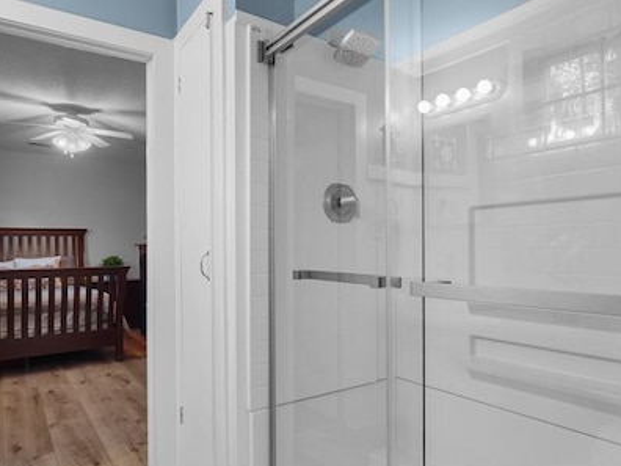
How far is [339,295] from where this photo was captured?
5.00 feet

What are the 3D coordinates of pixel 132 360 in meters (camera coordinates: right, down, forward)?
(-1.66, 1.21, 4.37)

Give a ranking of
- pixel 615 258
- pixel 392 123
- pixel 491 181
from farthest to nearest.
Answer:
pixel 392 123
pixel 491 181
pixel 615 258

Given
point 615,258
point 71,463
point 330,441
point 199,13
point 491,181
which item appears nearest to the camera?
point 615,258

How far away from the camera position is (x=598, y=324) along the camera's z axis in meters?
0.92

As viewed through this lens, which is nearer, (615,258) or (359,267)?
(615,258)

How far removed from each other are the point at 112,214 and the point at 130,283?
44.7 inches

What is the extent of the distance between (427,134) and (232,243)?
0.81 metres

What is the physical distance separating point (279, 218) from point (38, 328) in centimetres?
338

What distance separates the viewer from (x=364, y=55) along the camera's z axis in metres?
1.41

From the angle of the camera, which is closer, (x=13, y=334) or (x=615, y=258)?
(x=615, y=258)

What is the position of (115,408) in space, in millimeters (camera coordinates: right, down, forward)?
(-1298, 1186, 3112)

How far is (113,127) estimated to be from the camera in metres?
5.01

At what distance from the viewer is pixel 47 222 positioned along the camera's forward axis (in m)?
6.12

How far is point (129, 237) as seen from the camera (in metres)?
6.66

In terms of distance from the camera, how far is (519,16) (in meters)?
1.04

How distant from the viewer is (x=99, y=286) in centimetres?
437

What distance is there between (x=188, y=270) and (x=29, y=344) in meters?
2.86

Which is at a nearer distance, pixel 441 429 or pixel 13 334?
pixel 441 429

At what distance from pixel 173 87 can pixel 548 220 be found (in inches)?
70.2

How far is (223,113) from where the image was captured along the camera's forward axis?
5.58ft

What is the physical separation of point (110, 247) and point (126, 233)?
28 cm

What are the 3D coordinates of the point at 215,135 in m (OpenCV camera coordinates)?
(-0.35, -0.37, 1.76)
